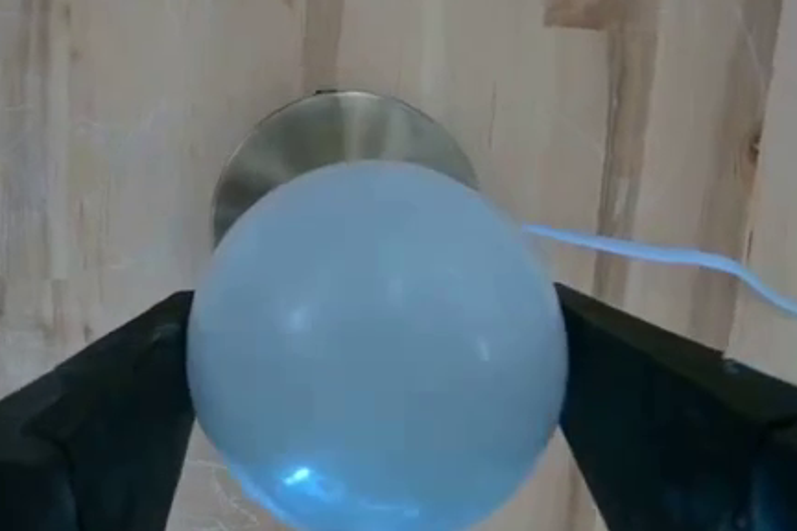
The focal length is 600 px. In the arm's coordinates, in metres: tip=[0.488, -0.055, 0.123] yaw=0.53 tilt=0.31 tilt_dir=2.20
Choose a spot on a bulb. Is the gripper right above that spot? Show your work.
Bulb: pixel (371, 351)
Going straight down, the gripper lands at: (367, 323)
Offset right in the picture: about -0.001 m
Offset up in the picture: about 0.002 m
Picture right, in the arm's axes = (cos(yaw), sin(yaw)) = (cos(0.53), sin(0.53)) = (0.863, 0.506)
Picture up, in the arm's axes = (-sin(yaw), cos(yaw)) = (-0.506, 0.863)
Move = offset right * picture right + offset up * picture up = -0.001 * (0.863, 0.506) + 0.002 * (-0.506, 0.863) = (-0.002, 0.001) m
Goal = tip + move = (0.488, -0.055) + (-0.002, 0.001) = (0.486, -0.054) m
Length of the move = sqrt((-0.002)^2 + 0.001^2) = 0.002 m
Lined up (within 0.02 m)? 0.002 < 0.02, so yes
